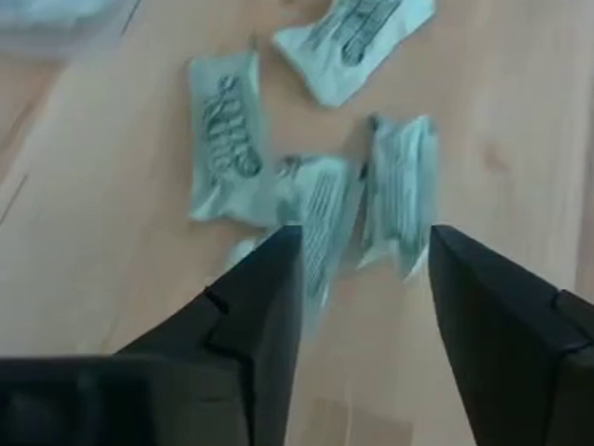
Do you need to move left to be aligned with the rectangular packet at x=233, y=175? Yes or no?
Yes
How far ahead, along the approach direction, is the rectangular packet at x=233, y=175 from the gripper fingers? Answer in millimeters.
Around 44 mm
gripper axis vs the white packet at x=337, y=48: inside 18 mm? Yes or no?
No
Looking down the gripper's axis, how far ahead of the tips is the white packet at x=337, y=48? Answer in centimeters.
Around 8.2 cm
